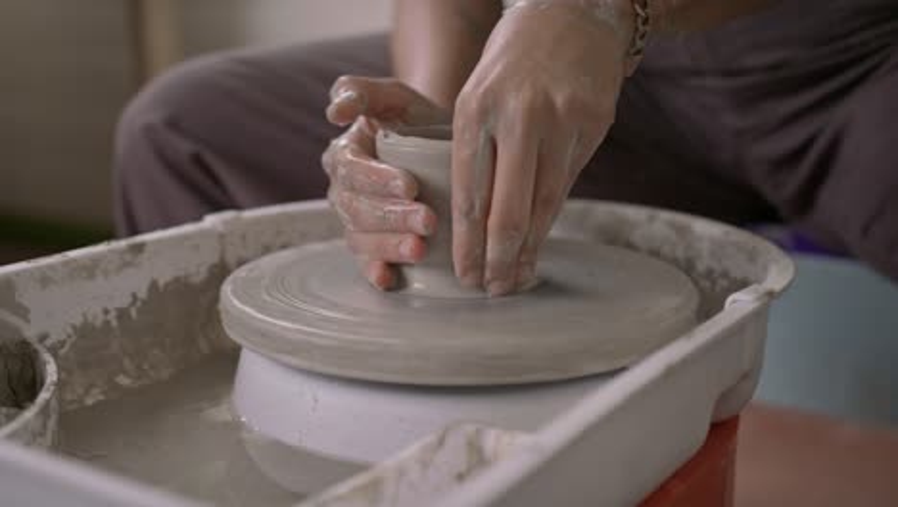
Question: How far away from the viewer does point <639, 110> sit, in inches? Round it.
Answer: I'd say 61 in.

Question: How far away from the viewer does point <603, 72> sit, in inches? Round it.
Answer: I'd say 43 in.

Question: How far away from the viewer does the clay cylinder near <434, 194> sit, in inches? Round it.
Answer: I'd say 43 in.

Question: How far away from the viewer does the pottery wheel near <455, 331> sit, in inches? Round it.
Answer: I'd say 40 in.

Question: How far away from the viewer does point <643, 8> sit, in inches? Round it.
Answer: I'd say 46 in.

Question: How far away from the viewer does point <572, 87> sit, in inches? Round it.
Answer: I'd say 41 in.

